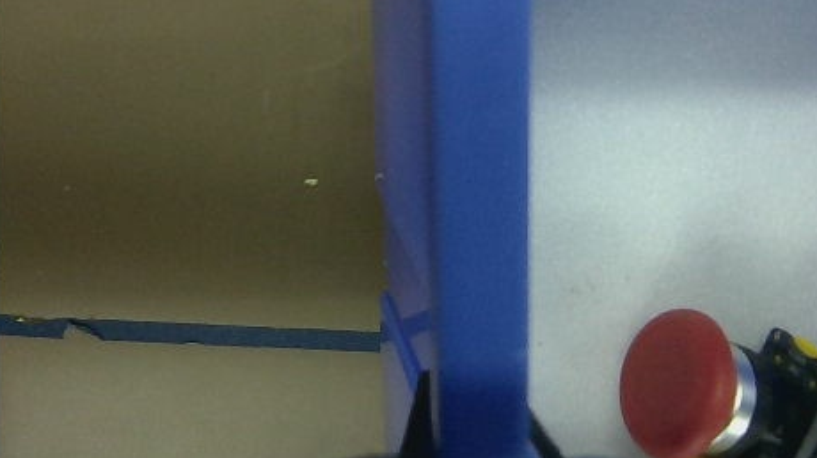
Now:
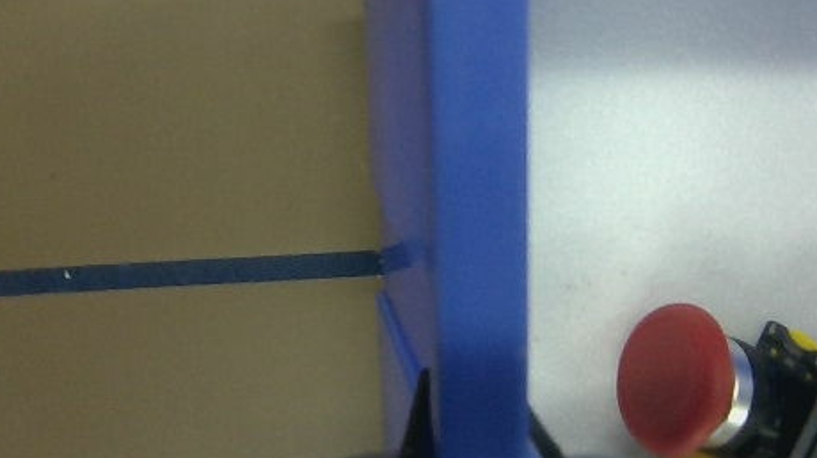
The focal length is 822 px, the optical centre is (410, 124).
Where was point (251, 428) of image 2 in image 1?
out of view
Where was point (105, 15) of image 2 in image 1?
out of view
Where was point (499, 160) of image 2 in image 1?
moved
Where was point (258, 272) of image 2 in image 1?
out of view
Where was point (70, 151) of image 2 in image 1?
out of view
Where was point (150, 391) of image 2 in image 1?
out of view
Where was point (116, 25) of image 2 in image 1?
out of view
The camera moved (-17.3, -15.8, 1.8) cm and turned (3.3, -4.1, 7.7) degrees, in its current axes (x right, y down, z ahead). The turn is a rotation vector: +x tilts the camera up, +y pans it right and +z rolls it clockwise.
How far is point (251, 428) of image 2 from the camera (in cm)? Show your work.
In image 1: out of view, so can't triangulate
Depth by eye ≈ 31.6 cm
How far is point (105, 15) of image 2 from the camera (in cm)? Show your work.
In image 1: out of view, so can't triangulate
Depth by eye ≈ 29.3 cm
